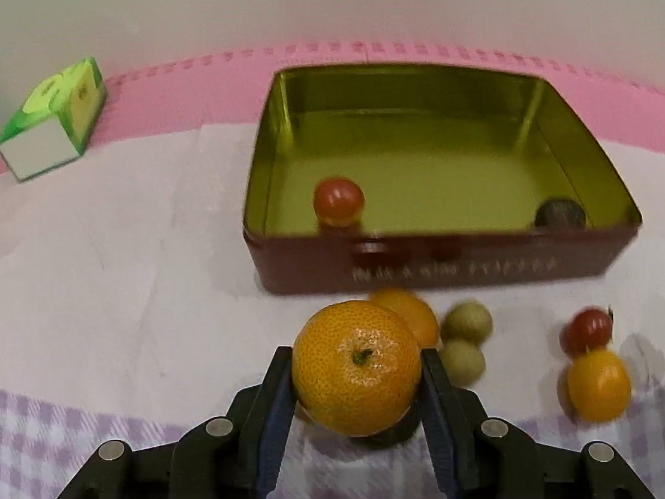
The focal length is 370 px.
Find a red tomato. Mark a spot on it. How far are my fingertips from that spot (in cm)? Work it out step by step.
Where the fingertips would meet: at (354, 357), depth ≈ 13.1 cm
Red tomato: at (338, 197), depth ≈ 21.6 cm
Forward = object depth − fingertip depth = 21.6 − 13.1 = 8.5 cm
Right of the fingertips ≈ -1.0 cm
Down from the fingertips ≈ -7.2 cm
Distance = √(forward² + right² + down²) = √(8.5² + (-1.0)² + (-7.2)²) = 11.2 cm
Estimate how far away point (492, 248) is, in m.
0.179
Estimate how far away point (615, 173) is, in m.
0.201
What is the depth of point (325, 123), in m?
0.297
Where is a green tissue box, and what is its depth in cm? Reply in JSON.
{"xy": [48, 132], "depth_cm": 25.2}
